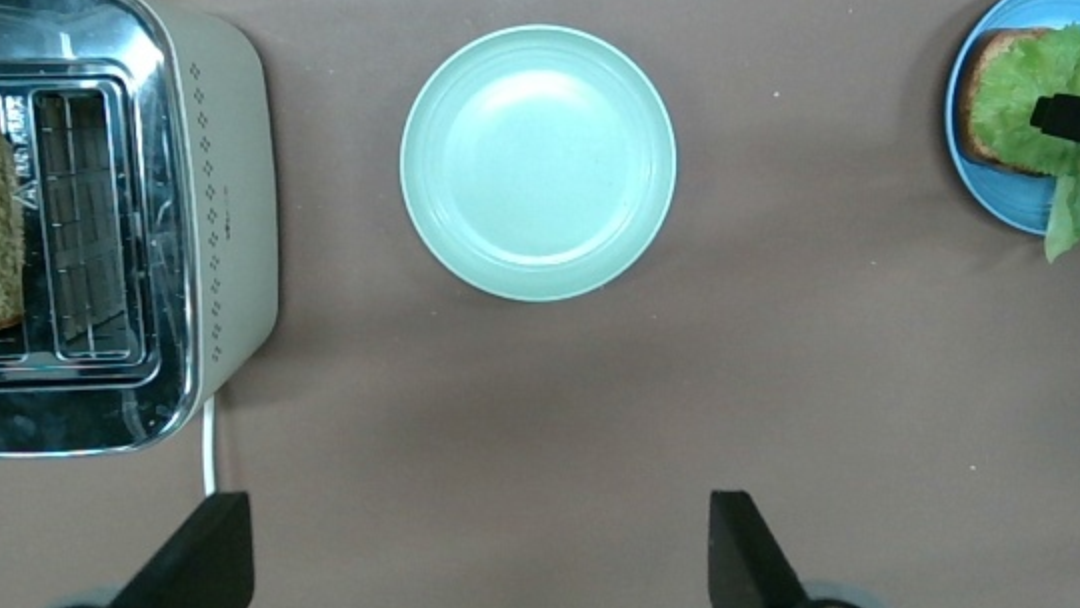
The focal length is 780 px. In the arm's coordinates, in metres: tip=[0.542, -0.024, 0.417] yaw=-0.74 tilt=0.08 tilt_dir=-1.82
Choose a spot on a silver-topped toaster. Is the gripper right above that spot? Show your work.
Silver-topped toaster: pixel (187, 207)
Where the gripper would land: (496, 208)
Offset right in the image ~ -0.159 m
Offset up in the image ~ 0.030 m
Image right, in the arm's axes = (cos(yaw), sin(yaw)) = (cos(-0.74), sin(-0.74)) = (0.738, -0.674)
Image up, in the arm's axes = (-sin(yaw), cos(yaw)) = (0.674, 0.738)
Move = offset right * image right + offset up * image up = -0.159 * (0.738, -0.674) + 0.030 * (0.674, 0.738) = (-0.097, 0.129) m
Goal = tip + move = (0.542, -0.024) + (-0.097, 0.129) = (0.445, 0.105) m
Length of the move = sqrt((-0.097)**2 + 0.129**2) = 0.161 m
Lined up (within 0.02 m)? 0.161 >= 0.02, so no
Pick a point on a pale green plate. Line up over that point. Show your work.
Pale green plate: pixel (539, 163)
Where the gripper would land: (496, 208)
Offset right in the image ~ 0.033 m
Offset up in the image ~ 0.032 m
Image right, in the arm's axes = (cos(yaw), sin(yaw)) = (cos(-0.74), sin(-0.74)) = (0.738, -0.674)
Image up, in the arm's axes = (-sin(yaw), cos(yaw)) = (0.674, 0.738)
Move = offset right * image right + offset up * image up = 0.033 * (0.738, -0.674) + 0.032 * (0.674, 0.738) = (0.046, 0.001) m
Goal = tip + move = (0.542, -0.024) + (0.046, 0.001) = (0.588, -0.023) m
Length of the move = sqrt(0.046**2 + 0.001**2) = 0.046 m
Lined up before the move (within 0.02 m)? 0.046 >= 0.02, so no
